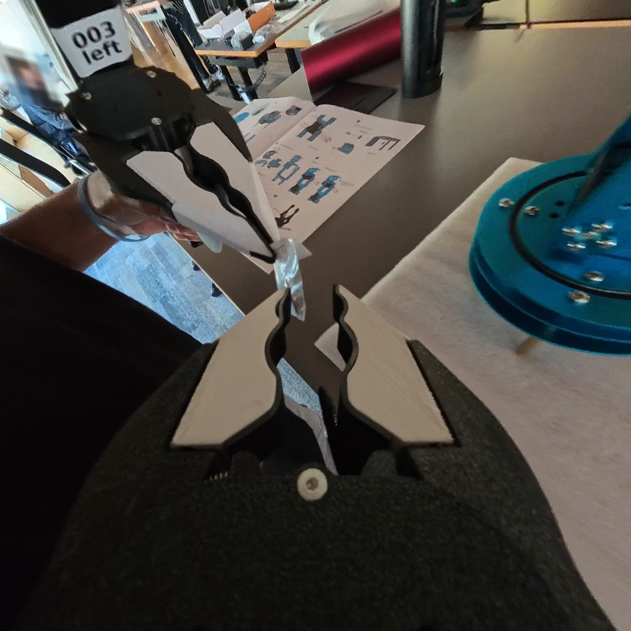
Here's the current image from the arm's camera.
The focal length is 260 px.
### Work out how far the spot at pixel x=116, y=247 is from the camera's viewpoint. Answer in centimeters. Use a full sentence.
The z-distance from the camera to the spot at pixel x=116, y=247 is 264.4 cm.

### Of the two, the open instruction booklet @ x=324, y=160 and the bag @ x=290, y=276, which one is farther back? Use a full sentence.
Depth comparison of the open instruction booklet @ x=324, y=160 and the bag @ x=290, y=276: the farther is the open instruction booklet.

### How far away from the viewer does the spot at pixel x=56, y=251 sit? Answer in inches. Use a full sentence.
The distance between the lens and the spot at pixel x=56, y=251 is 9.7 in.

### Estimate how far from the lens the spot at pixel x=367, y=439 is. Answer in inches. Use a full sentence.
Along the camera's viewing axis, the spot at pixel x=367, y=439 is 2.7 in out.

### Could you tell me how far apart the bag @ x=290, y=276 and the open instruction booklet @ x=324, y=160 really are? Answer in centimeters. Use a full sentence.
Measured in 3D, the distance from the bag @ x=290, y=276 to the open instruction booklet @ x=324, y=160 is 29.7 cm.

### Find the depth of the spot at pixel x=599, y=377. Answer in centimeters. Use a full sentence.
In this image, the depth of the spot at pixel x=599, y=377 is roughly 16.5 cm.

